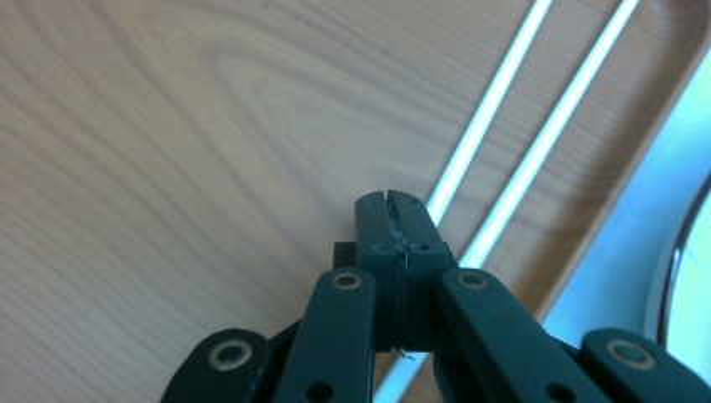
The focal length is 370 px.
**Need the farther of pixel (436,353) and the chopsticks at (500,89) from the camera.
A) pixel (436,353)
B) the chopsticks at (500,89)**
B) the chopsticks at (500,89)

